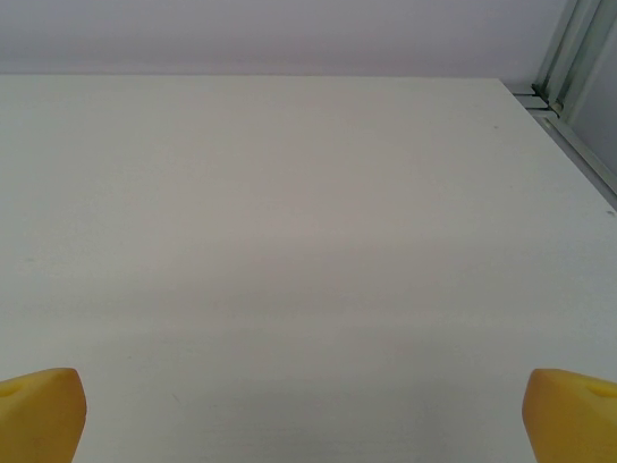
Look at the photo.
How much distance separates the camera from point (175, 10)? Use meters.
0.406 m
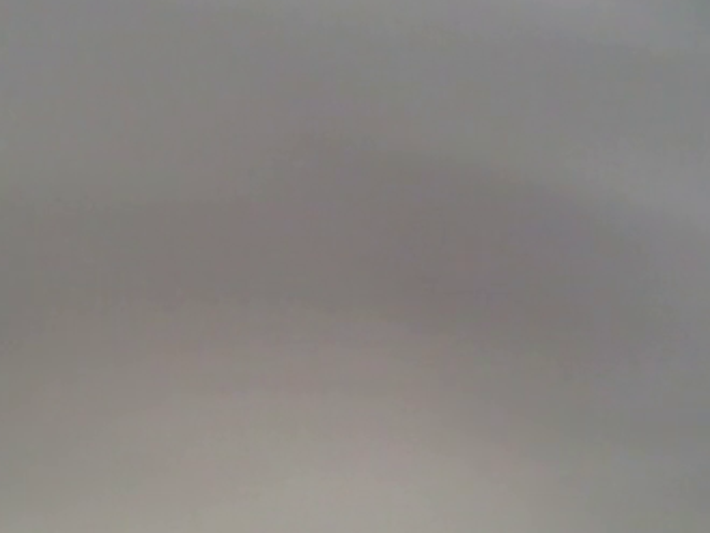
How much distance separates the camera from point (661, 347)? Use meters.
0.482 m
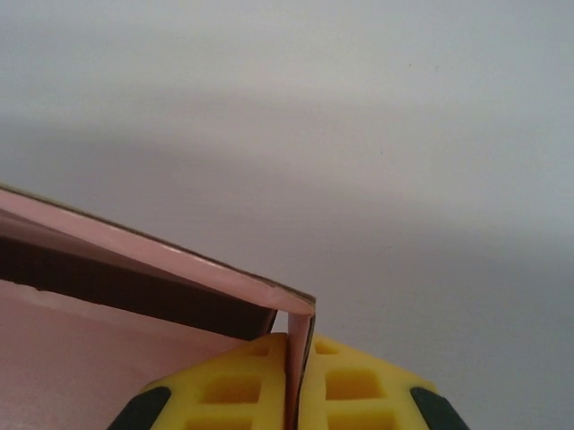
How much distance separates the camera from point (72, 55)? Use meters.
0.252 m
